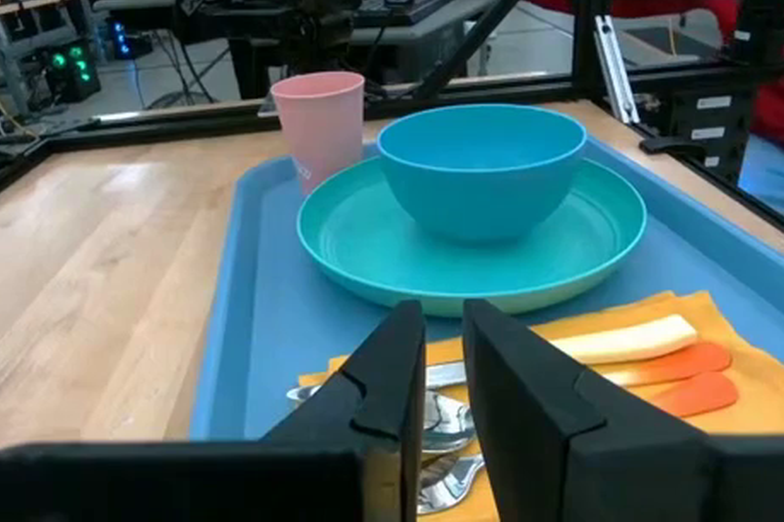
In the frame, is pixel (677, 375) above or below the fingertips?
below
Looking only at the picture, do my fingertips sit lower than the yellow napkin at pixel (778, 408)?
no
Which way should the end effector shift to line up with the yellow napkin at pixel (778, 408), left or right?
right
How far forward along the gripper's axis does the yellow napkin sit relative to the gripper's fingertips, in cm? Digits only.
10.8
